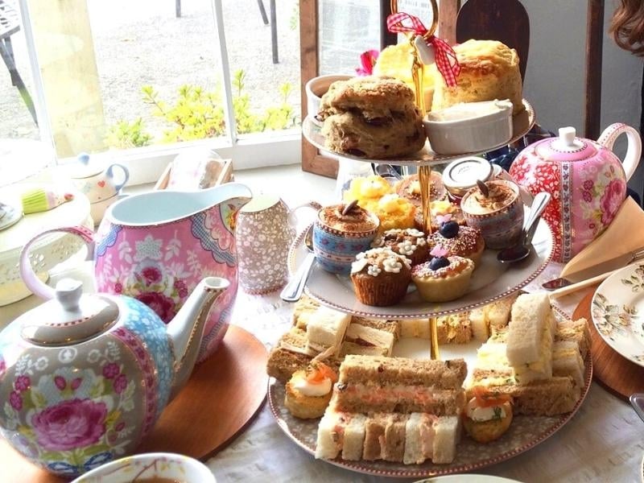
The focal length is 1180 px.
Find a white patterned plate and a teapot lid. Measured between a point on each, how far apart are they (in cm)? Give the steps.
White patterned plate: pixel (466, 447), depth: about 97.0 cm
Teapot lid: pixel (69, 316), depth: about 91.8 cm
Gap in the image plane: about 33.3 cm
Depth gap = 97.0 - 91.8 = 5.2 cm
Total distance = sqrt(gap in the image plane^2 + depth gap^2) = sqrt(33.3^2 + 5.2^2) = 33.7 cm
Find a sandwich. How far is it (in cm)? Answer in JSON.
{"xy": [399, 385], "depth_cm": 97.5}
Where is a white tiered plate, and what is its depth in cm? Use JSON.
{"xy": [411, 304], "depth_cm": 97.3}
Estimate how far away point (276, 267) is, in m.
1.220
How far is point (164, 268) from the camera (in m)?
1.036
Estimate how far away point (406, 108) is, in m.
0.915
